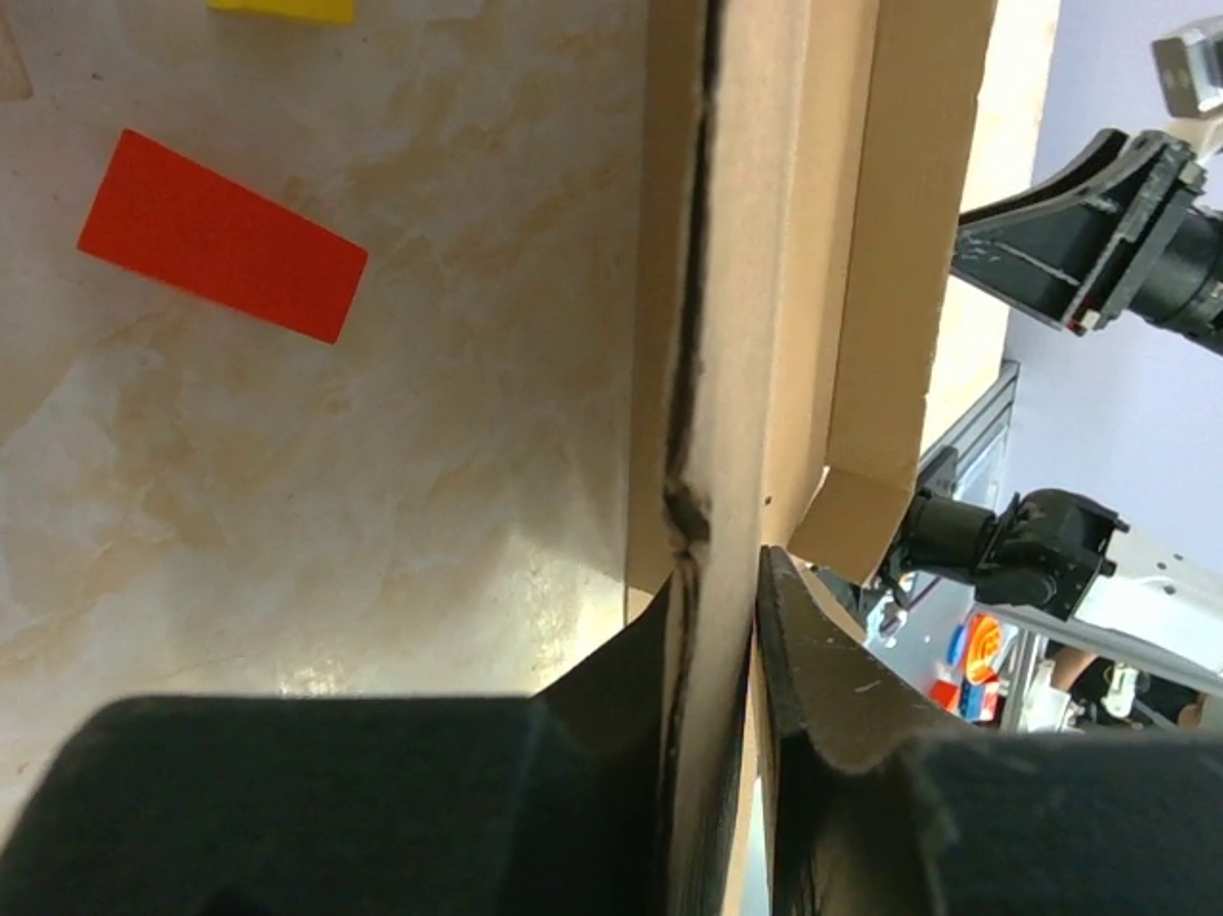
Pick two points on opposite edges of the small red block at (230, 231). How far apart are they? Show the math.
True size ~ 2.3 cm
Opposite edges: (204, 298), (247, 191)
Size in the image = sqrt((247 - 204)**2 + (298 - 191)**2) = 115 px
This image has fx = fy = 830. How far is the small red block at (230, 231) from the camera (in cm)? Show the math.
Distance from the camera = focal length * true size / size in the image = 830 * 2.3 / 115 = 16.6 cm
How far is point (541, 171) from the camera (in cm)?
25.5
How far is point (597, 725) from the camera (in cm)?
7.5
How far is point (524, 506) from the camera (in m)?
0.288
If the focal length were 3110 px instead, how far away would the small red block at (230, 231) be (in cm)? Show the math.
Distance from the camera = focal length * true size / size in the image = 3110 * 2.3 / 115 = 62.2 cm
